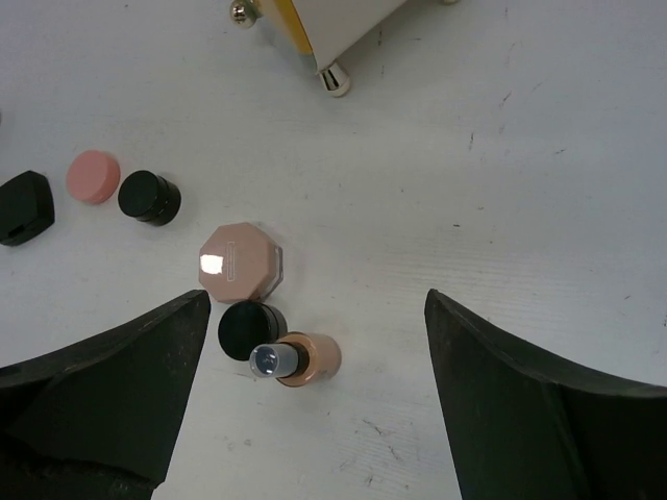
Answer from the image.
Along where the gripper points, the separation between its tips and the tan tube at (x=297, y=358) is 29 mm.
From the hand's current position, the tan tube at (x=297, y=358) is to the left.
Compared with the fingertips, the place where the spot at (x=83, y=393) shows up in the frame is lower.
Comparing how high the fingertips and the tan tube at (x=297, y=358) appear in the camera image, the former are higher.
